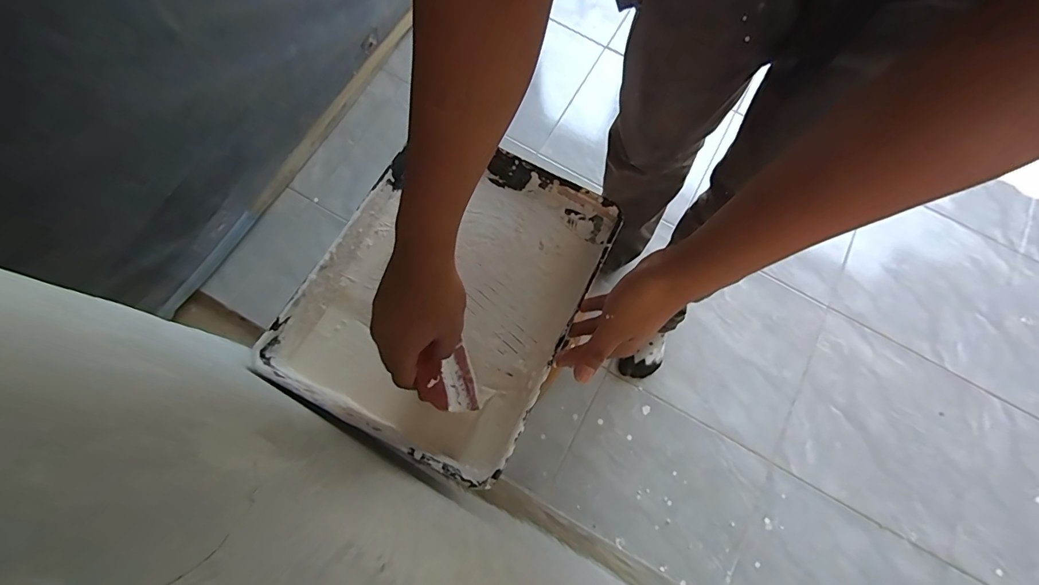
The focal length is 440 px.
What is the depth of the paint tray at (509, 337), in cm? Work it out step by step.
Endpoints: (507, 151), (365, 431)
Real span ≈ 35.9 cm
Span in the image = √((507 - 365)² + (431 - 151)²) = 314 px
Distance = focal length · real span / span in the image = 440 · 35.9 / 314 = 50.3 cm
